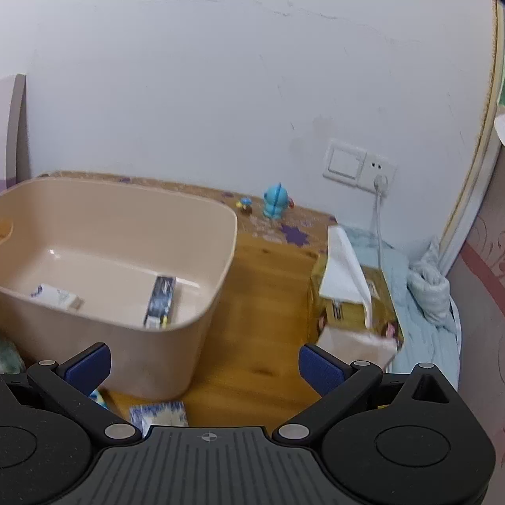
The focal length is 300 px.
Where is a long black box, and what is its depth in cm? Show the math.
Location: (161, 302)
Opposite edges: (148, 301), (173, 304)
Apparent size = sqrt((173 - 148)^2 + (304 - 301)^2) = 25 px
True size: about 2.8 cm
Distance = focal length * true size / apparent size = 300 * 2.8 / 25 = 33.6 cm
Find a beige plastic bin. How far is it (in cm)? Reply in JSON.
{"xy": [148, 343], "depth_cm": 17.8}
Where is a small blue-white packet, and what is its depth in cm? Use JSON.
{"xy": [158, 416], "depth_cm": 22.0}
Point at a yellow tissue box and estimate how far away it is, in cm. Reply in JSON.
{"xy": [353, 308], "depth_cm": 28.6}
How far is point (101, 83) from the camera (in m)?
0.552
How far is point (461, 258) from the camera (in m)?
0.553
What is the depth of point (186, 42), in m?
0.477
